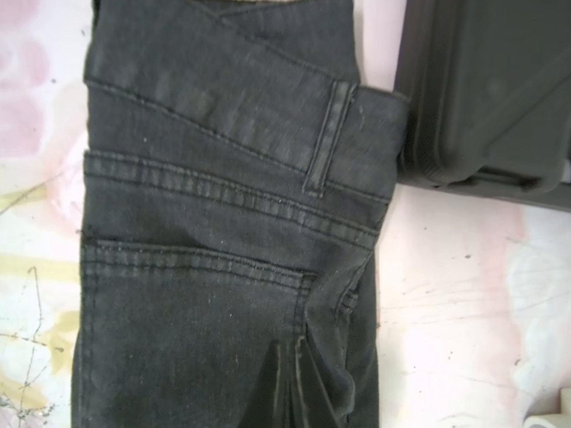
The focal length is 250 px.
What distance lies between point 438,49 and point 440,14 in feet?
0.058

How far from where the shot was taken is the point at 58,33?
0.464 ft

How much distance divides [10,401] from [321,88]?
24.5 centimetres

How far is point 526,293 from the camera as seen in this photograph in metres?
0.196

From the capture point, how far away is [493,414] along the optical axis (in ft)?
0.649

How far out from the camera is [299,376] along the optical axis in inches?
2.91

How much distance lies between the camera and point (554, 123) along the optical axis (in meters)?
0.116

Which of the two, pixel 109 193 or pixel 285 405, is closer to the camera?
pixel 285 405

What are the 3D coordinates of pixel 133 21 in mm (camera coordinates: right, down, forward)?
(-75, -89, 124)

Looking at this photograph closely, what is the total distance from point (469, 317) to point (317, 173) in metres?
0.166

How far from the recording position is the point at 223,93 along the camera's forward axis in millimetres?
124

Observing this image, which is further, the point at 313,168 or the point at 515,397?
the point at 515,397

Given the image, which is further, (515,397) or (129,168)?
(515,397)

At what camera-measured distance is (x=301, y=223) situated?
0.136m

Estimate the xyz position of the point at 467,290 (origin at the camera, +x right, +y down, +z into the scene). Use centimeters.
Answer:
(13.8, 5.4, 18.8)

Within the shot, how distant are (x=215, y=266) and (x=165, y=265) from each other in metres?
0.026

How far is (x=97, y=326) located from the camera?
135mm

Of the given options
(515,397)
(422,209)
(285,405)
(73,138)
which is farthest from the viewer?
(515,397)

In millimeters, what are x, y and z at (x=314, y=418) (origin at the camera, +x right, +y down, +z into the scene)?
(7, 46, 61)

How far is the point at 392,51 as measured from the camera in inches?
6.26

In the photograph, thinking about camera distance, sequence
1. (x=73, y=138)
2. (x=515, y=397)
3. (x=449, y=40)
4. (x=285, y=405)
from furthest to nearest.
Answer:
1. (x=515, y=397)
2. (x=73, y=138)
3. (x=449, y=40)
4. (x=285, y=405)

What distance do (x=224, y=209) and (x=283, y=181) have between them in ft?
0.109

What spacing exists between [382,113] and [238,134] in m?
0.076
